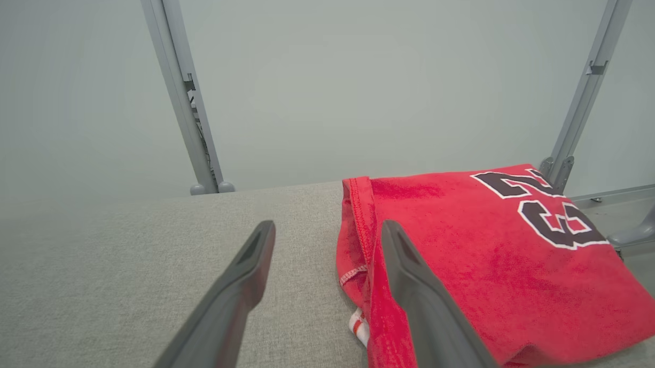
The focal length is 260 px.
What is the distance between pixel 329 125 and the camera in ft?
2.211

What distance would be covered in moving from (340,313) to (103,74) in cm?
69.6

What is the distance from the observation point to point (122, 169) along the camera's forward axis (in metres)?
0.645

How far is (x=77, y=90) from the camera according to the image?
1.832ft

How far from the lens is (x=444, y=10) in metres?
0.594

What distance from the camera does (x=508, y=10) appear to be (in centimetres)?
60.4

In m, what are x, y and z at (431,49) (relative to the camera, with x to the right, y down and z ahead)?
(0.238, -0.308, 0.627)

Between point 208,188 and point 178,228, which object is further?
point 208,188

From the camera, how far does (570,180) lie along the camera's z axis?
807mm

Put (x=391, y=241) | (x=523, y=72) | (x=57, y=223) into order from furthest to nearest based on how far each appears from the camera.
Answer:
1. (x=523, y=72)
2. (x=57, y=223)
3. (x=391, y=241)

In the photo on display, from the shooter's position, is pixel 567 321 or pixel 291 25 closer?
pixel 567 321

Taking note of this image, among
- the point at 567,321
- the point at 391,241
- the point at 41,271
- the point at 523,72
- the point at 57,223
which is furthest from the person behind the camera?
the point at 523,72

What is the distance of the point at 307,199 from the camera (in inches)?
14.01

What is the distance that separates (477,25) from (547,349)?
2.274 ft

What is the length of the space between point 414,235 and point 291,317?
106 mm

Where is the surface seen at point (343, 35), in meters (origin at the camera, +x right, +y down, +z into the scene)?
(0.033, -0.322, 0.592)

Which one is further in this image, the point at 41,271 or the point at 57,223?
the point at 57,223

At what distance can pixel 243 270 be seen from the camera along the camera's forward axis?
0.255 ft

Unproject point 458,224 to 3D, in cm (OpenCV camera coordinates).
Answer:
(9.3, 2.9, 18.7)

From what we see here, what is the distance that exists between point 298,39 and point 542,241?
0.576 m

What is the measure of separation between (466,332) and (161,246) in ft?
0.932

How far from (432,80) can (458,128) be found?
156mm

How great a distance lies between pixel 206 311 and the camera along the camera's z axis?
63 millimetres
